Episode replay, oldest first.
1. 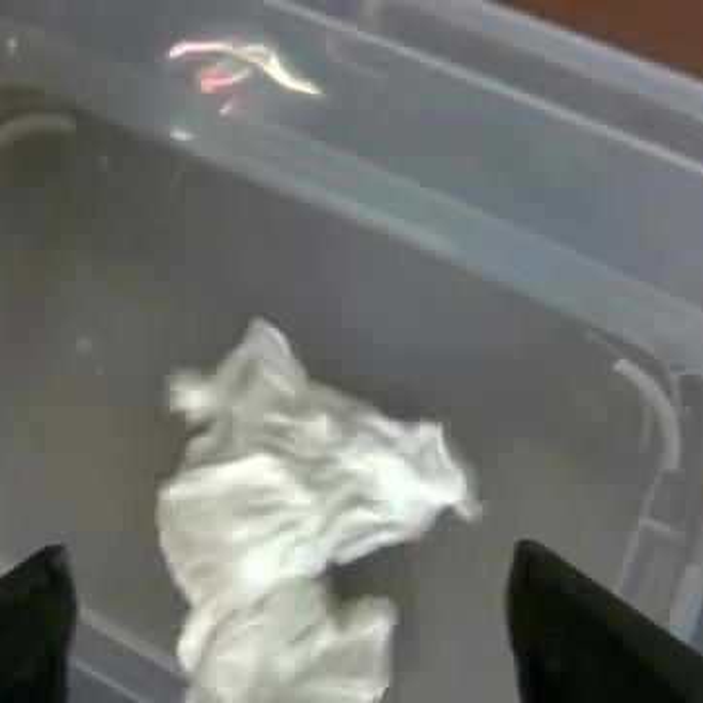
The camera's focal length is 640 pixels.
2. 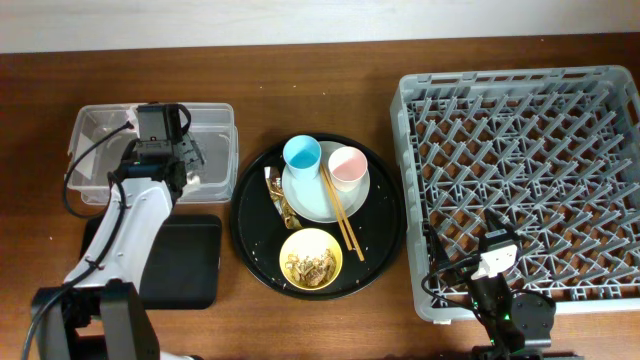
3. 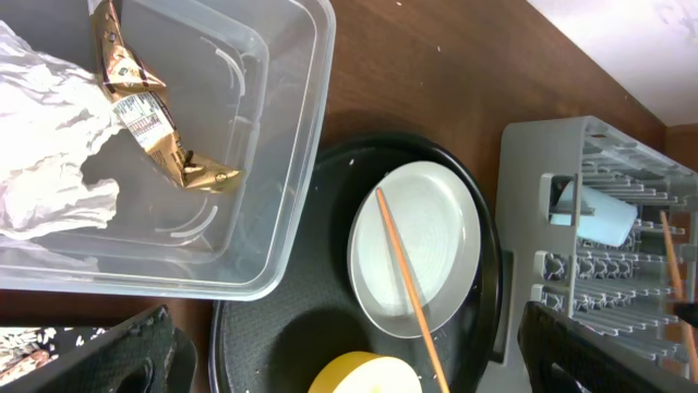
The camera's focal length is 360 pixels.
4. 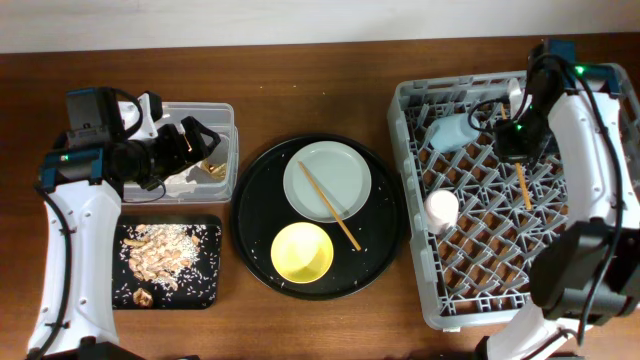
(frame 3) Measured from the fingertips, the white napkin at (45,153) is 20.7 centimetres away.
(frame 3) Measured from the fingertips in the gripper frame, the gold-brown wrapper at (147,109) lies 12.4 centimetres left, 2.5 centimetres up and 14.8 centimetres forward.
